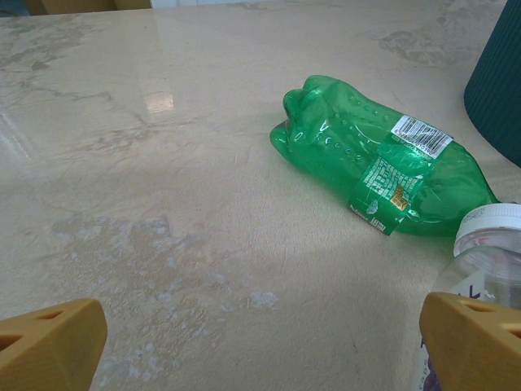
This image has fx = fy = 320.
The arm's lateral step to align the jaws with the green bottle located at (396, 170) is 7.9 centimetres to the right.
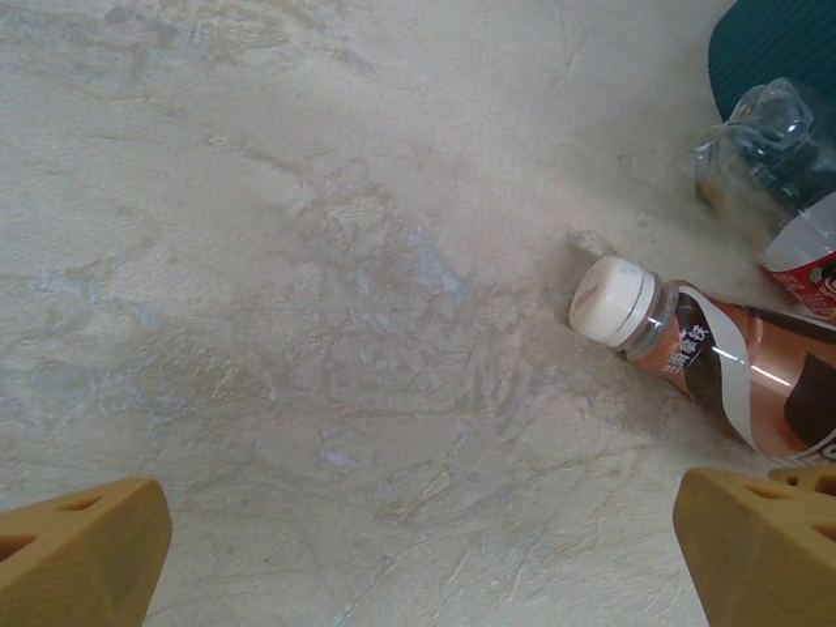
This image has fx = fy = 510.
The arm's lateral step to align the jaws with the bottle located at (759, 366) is 11.9 centimetres to the right.
